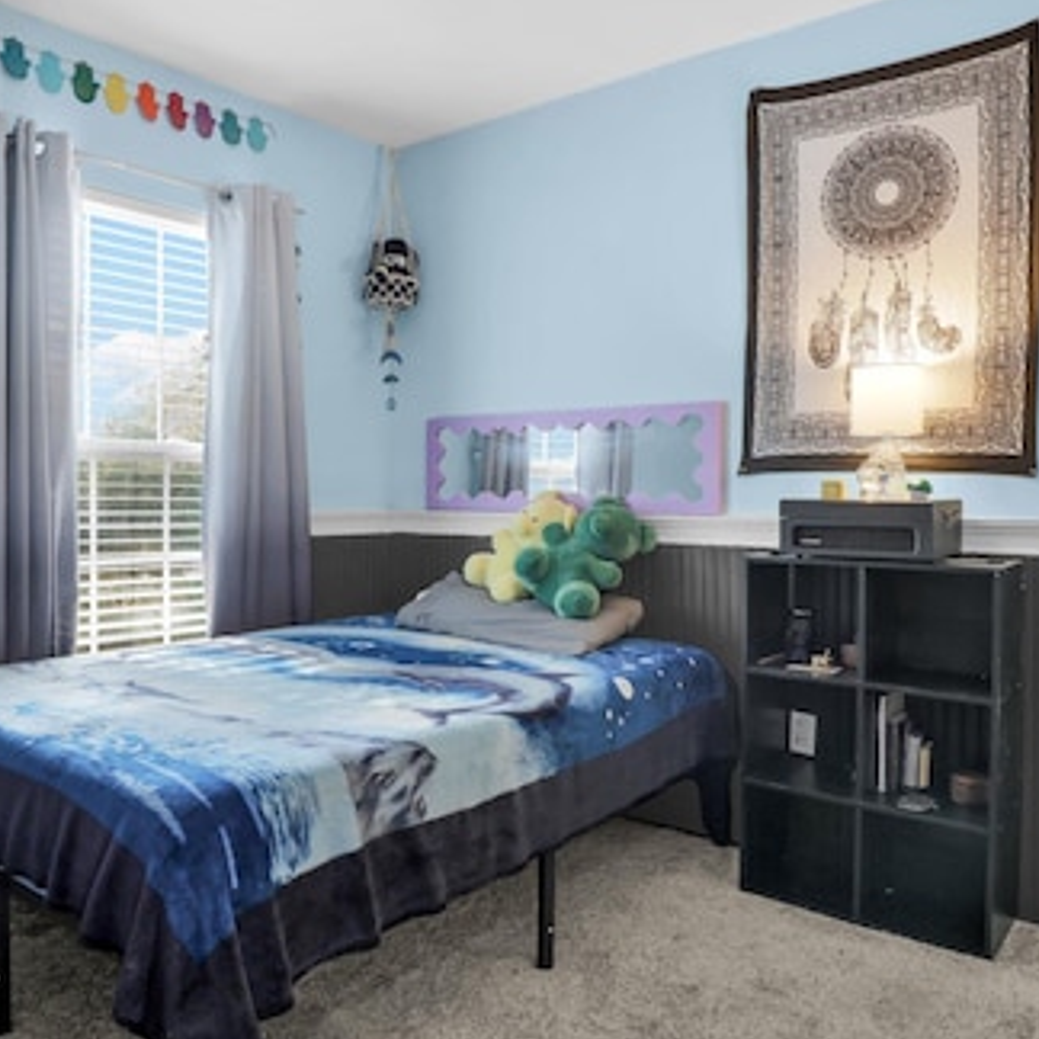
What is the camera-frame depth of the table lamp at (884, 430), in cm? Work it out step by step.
Edges: (888, 361), (888, 501)
Real size across the view ≈ 37.6 cm
Apparent size = 501 - 361 = 140 px
Focal length ≈ 990 px
Distance from the camera = focal length · real size / apparent size = 990 · 37.6 / 140 = 265.9 cm
